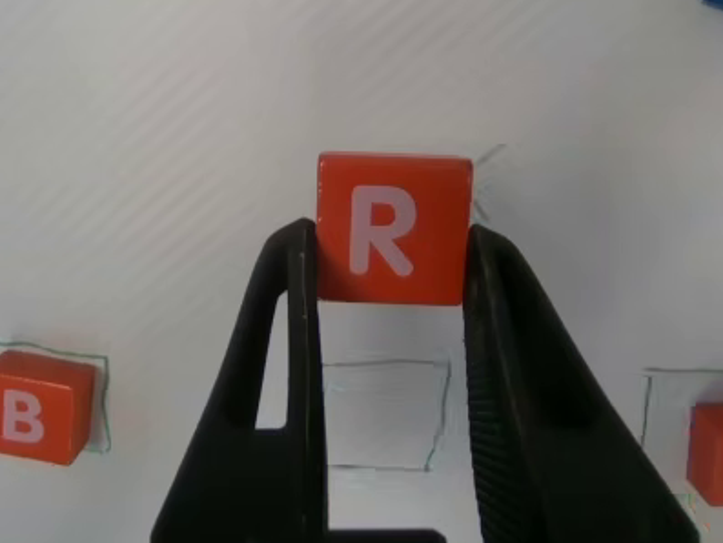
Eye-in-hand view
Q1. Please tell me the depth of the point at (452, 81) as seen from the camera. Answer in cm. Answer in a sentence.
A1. From where the picture was taken, the point at (452, 81) is about 16.8 centimetres away.

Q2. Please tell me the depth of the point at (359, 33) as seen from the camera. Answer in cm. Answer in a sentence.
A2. From where the picture was taken, the point at (359, 33) is about 16.3 centimetres away.

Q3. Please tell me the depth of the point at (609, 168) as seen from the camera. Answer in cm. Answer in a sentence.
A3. From where the picture was taken, the point at (609, 168) is about 17.6 centimetres away.

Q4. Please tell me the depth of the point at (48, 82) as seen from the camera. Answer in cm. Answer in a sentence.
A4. From where the picture was taken, the point at (48, 82) is about 16.4 centimetres away.

